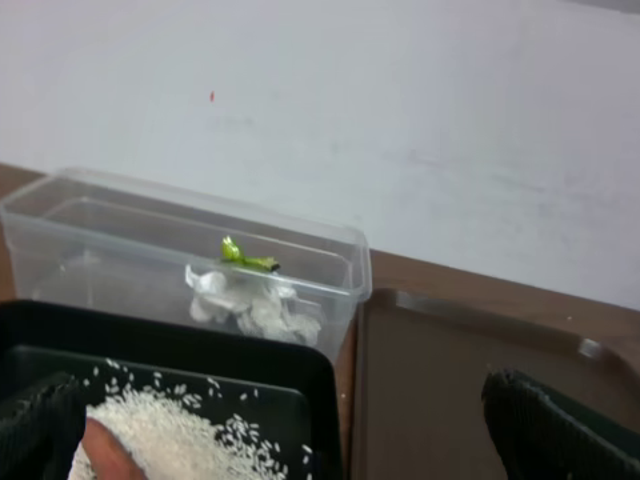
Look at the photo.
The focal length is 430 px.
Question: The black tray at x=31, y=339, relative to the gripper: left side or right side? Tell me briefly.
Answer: Left, I think.

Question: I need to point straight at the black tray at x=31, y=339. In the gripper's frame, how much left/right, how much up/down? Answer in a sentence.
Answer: It's 203 millimeters left and 153 millimeters down in the gripper's frame.

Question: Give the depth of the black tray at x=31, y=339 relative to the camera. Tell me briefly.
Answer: Approximately 349 millimeters.

